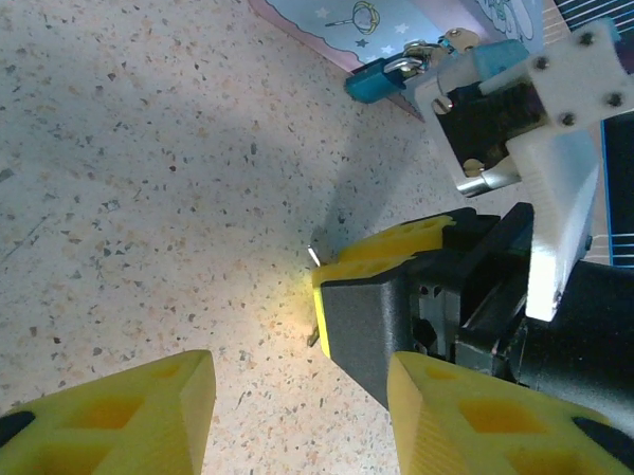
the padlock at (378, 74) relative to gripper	4.0 cm right, 4.3 cm up, 16.4 cm forward
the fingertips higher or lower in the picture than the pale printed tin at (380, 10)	lower
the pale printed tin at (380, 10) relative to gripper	3.4 cm right, 7.4 cm up, 14.0 cm forward
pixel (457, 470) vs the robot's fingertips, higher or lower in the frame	lower
